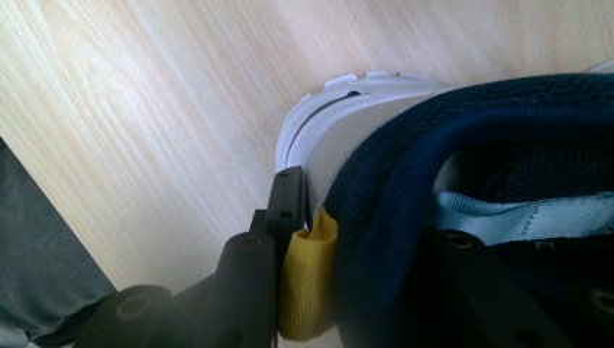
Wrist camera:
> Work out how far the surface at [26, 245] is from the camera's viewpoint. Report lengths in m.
0.254 meters
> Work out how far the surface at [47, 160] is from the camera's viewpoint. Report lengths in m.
0.176 meters
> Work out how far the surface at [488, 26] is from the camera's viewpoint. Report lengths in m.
0.128 meters
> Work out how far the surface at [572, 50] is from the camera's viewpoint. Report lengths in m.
0.126 meters
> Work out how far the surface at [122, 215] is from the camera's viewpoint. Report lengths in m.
0.179 meters
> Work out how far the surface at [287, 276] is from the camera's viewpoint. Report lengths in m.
0.070 meters
